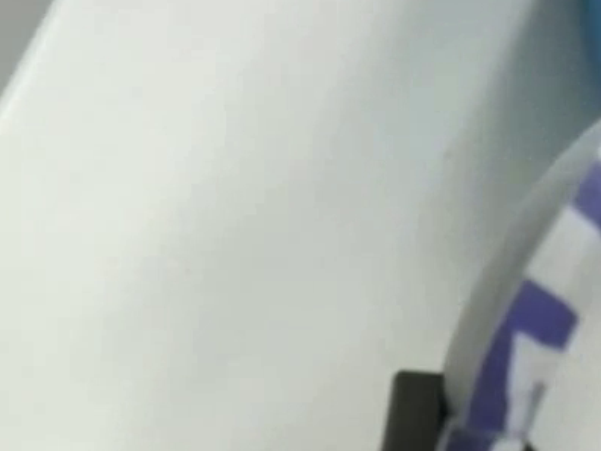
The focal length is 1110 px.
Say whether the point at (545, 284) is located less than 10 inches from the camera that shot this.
yes
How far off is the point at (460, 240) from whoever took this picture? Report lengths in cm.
30.3
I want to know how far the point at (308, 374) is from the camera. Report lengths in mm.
290
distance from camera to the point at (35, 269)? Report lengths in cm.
24.1
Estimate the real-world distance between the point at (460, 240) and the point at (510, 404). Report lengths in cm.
18.1
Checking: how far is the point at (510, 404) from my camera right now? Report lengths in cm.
12.5
